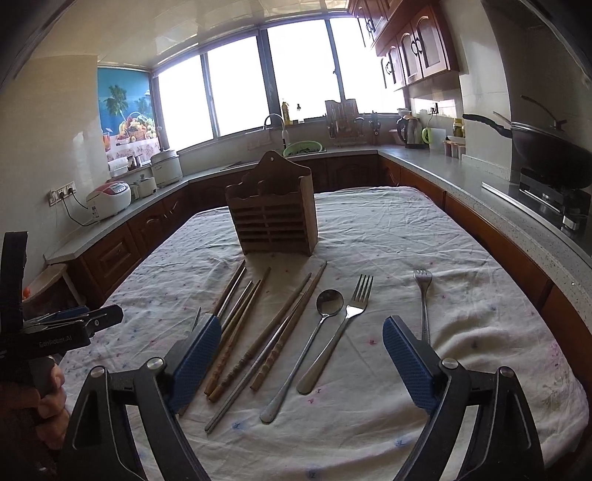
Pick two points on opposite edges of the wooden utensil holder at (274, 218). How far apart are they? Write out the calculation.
Physical size ≈ 19.0 cm
Opposite edges: (264, 153), (276, 252)
Size in pixels = √((276 - 264)² + (252 - 153)²) = 100 px
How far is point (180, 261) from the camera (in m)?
0.467
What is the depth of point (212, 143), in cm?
195.1
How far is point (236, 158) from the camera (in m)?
1.989
